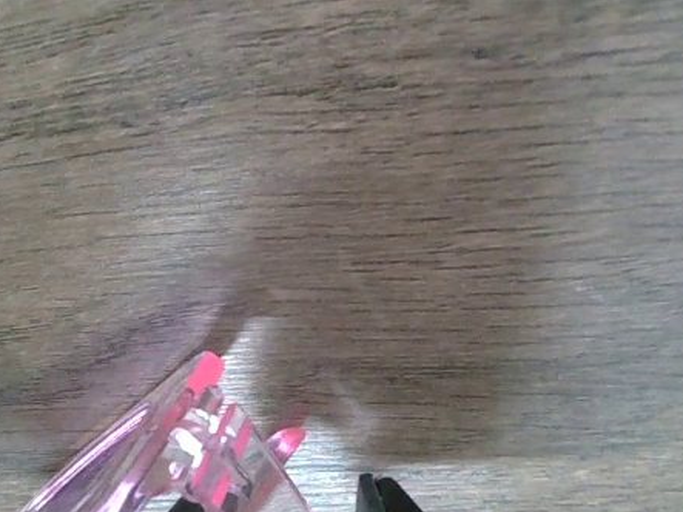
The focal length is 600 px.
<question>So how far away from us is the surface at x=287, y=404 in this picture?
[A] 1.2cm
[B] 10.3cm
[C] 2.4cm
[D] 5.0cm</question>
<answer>[B] 10.3cm</answer>
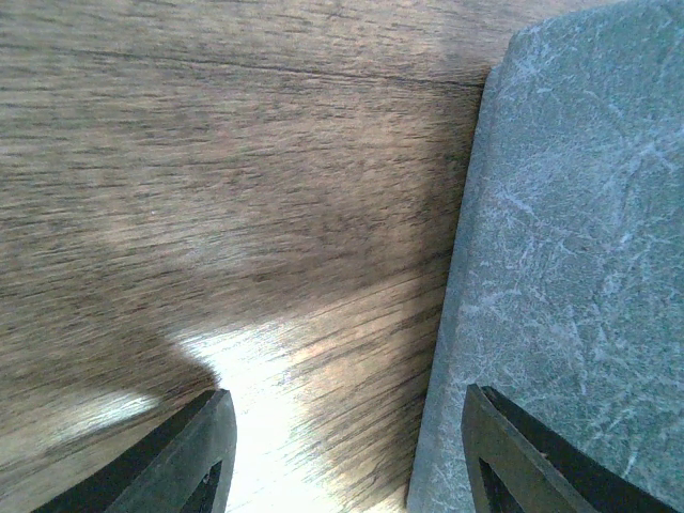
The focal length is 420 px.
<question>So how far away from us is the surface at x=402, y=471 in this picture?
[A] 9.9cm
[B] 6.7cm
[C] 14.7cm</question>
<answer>[C] 14.7cm</answer>
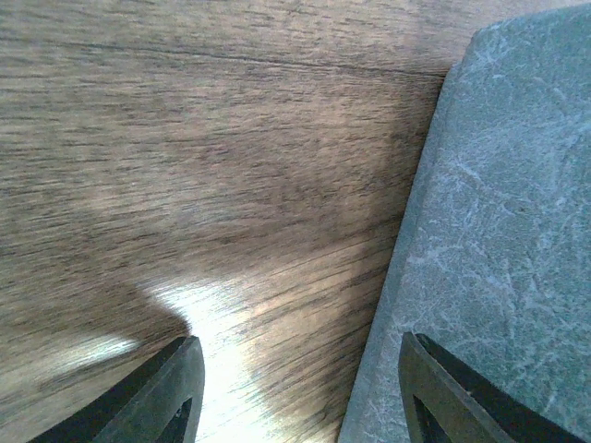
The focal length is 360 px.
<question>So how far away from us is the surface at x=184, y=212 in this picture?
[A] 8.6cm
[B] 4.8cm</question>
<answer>[A] 8.6cm</answer>
